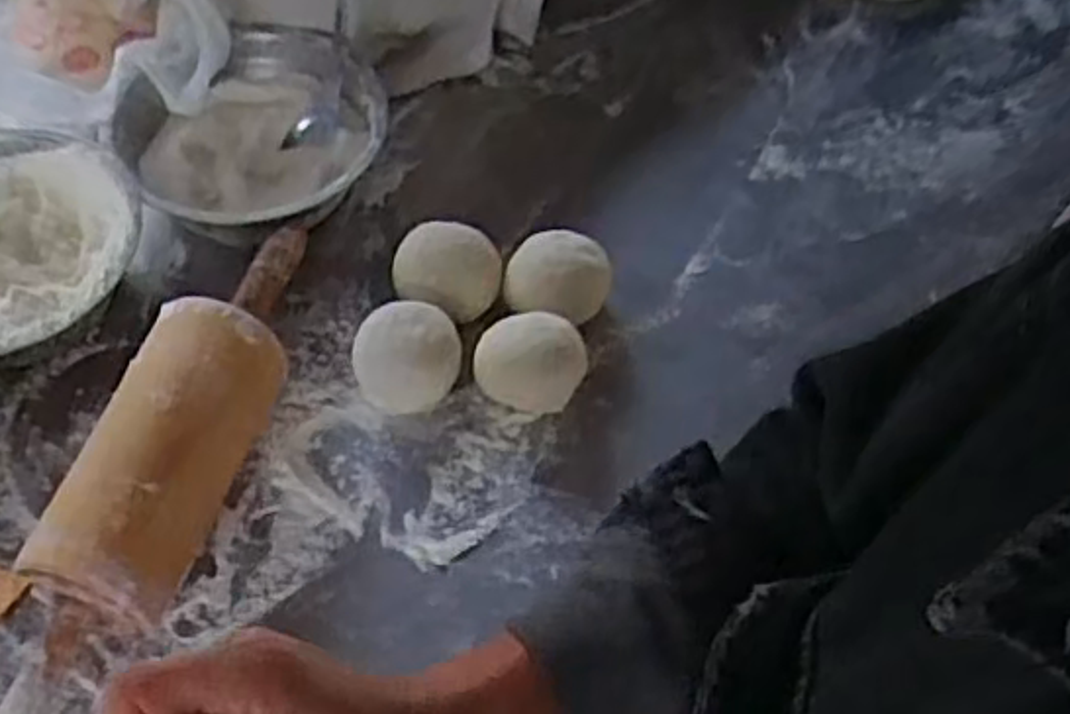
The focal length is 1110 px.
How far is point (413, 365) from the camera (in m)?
0.68
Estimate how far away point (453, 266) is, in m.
0.71
